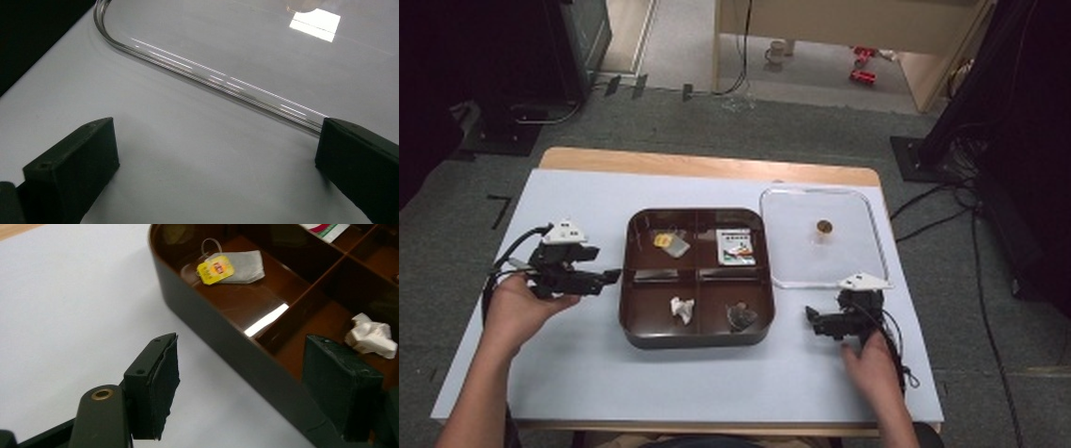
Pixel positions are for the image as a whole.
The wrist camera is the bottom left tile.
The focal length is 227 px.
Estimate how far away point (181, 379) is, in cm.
18.2
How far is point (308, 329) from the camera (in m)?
0.21
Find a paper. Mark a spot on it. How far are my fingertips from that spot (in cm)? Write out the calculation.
Where the fingertips would meet: at (240, 352), depth ~ 11.4 cm
Paper: at (371, 334), depth ~ 17.2 cm
Forward = object depth - fingertip depth = 17.2 - 11.4 = 5.8 cm
Right of the fingertips ~ 10.6 cm
Down from the fingertips ~ -1.0 cm
Total distance = sqrt(forward**2 + right**2 + down**2) = sqrt(5.8**2 + 10.6**2 + (-1.0)**2) = 12.1 cm
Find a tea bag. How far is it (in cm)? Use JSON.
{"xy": [232, 268], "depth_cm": 22.5}
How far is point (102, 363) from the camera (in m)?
0.18
